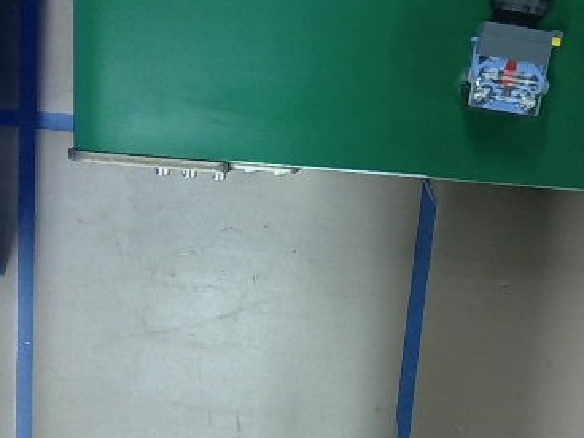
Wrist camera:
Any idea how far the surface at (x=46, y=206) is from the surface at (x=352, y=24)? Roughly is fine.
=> I get 22 cm.
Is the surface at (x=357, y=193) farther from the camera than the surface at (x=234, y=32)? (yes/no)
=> yes
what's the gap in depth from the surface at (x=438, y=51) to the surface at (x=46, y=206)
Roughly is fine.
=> Just about 11 cm.
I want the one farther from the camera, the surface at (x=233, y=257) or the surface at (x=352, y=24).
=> The surface at (x=233, y=257), I'd say.
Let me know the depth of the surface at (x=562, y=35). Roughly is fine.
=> Roughly 35 cm.
